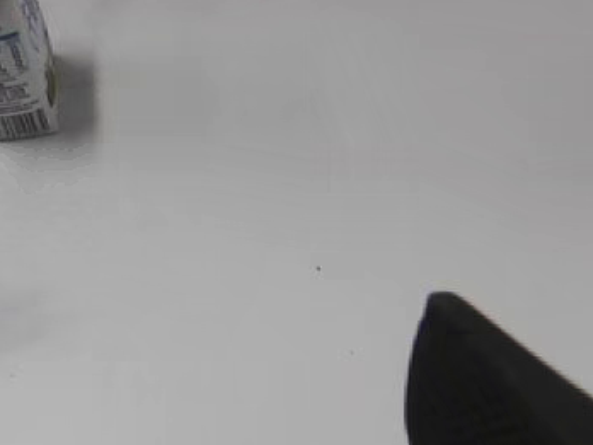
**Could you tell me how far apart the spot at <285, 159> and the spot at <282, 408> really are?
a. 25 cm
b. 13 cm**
b

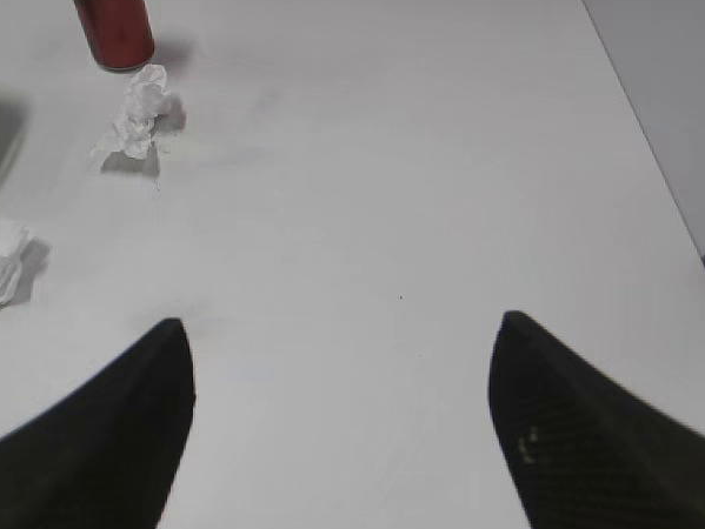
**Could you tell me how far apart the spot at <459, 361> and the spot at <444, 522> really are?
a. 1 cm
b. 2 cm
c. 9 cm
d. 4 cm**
c

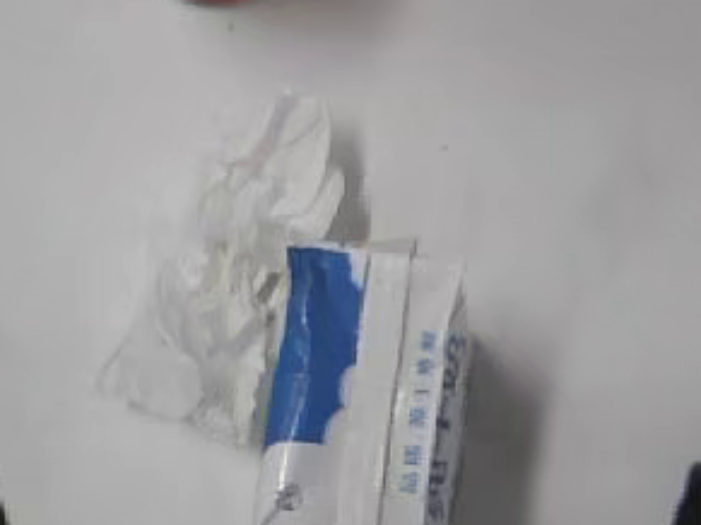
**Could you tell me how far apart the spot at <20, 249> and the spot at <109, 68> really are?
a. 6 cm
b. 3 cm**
a

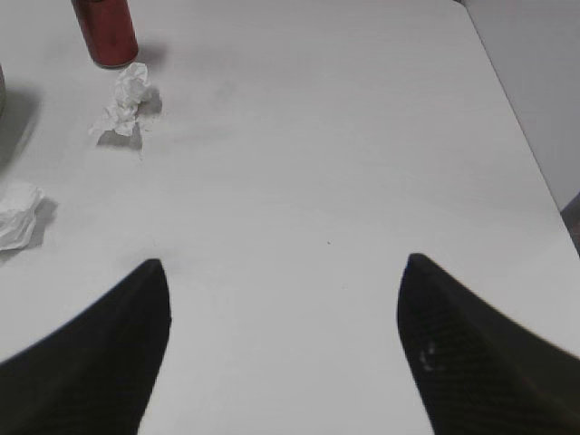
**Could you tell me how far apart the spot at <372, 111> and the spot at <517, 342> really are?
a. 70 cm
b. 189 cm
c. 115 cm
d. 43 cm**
d

